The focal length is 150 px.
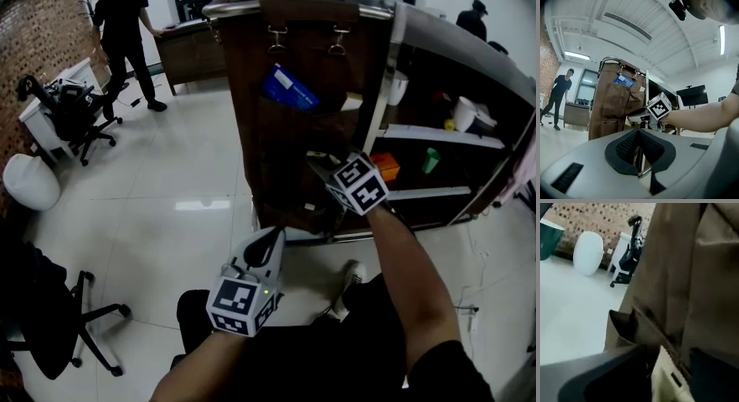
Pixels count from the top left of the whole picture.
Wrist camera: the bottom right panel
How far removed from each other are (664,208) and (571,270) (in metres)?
2.420

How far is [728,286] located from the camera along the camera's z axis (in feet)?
0.210

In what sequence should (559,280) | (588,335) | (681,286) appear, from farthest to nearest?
(559,280) > (588,335) > (681,286)

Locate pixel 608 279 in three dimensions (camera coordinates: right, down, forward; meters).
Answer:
(-0.544, -0.392, 2.549)

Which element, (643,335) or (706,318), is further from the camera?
(643,335)

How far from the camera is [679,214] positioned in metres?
0.092

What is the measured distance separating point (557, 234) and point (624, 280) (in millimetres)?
1273

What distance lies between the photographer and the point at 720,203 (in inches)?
2.19

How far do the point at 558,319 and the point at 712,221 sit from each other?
4.502 ft

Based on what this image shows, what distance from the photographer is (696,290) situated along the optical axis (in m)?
0.091

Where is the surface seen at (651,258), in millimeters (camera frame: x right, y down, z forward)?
(12, -48, 158)

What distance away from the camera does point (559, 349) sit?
3.230 ft

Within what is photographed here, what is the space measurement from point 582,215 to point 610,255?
939 mm

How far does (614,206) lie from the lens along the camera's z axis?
2.365 m

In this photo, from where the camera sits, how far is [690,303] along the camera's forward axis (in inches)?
4.09

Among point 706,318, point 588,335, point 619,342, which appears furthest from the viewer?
point 588,335

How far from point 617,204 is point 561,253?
1.355 metres

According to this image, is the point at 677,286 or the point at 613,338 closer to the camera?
the point at 677,286

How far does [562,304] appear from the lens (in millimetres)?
1419

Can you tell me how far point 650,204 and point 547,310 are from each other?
8.677 feet

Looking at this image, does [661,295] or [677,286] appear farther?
[661,295]

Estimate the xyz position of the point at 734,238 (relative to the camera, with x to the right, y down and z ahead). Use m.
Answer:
(0.042, -0.028, 0.052)

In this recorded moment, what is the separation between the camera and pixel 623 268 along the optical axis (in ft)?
7.408
